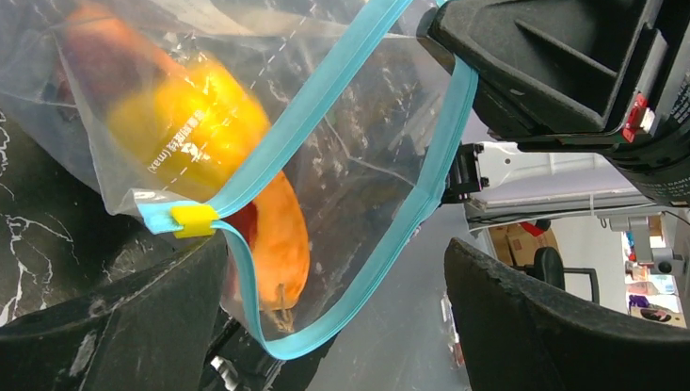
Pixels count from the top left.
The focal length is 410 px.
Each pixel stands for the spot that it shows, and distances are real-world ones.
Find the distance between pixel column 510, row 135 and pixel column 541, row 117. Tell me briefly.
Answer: Close to 3.0 centimetres.
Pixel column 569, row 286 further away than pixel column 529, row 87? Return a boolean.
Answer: true
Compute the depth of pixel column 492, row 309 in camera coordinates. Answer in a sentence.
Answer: Its depth is about 10.0 centimetres.
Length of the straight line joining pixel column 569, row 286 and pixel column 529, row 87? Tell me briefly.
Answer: 234.7 centimetres
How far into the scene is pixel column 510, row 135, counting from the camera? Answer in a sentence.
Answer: The camera is 20.2 centimetres from pixel column 510, row 135.
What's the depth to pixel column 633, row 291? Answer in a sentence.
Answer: I'd say 257.7 centimetres.
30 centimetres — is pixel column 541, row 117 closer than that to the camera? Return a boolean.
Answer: true
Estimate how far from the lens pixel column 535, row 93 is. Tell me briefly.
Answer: Estimated at 15.9 centimetres.
